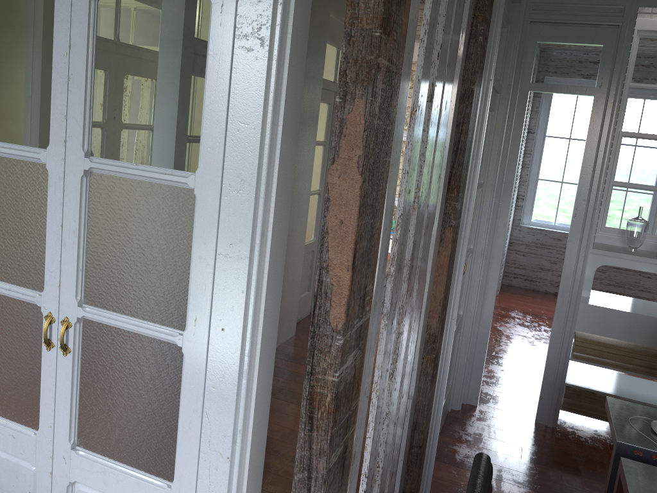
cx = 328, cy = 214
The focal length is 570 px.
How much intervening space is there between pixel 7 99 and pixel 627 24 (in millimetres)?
3263

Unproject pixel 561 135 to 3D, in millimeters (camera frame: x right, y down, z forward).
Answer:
(2926, -998, 7128)

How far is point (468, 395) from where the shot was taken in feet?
12.8

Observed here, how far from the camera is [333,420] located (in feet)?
3.55

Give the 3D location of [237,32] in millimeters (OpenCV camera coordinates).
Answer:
(-218, -435, 1355)

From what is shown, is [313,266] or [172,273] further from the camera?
[313,266]

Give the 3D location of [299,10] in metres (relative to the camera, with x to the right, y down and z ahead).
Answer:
(-0.07, -0.49, 1.36)

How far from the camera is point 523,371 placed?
15.1 ft

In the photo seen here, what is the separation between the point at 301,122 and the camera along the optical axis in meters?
4.26

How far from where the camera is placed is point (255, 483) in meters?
1.57

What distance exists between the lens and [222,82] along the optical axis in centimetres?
140

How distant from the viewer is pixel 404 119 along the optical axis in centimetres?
140

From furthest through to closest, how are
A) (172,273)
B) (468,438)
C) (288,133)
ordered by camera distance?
(468,438), (172,273), (288,133)

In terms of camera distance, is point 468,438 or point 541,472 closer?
point 541,472

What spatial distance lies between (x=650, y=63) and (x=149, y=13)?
11.0ft

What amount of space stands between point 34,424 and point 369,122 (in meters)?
1.51

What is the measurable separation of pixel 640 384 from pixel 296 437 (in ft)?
7.66

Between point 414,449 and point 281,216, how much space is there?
1440mm

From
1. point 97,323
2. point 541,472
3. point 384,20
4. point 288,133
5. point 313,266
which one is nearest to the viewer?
point 384,20

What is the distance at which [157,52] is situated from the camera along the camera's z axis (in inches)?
58.0

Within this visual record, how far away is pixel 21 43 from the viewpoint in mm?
1636

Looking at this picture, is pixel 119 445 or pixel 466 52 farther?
pixel 466 52

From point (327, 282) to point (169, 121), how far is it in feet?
2.30
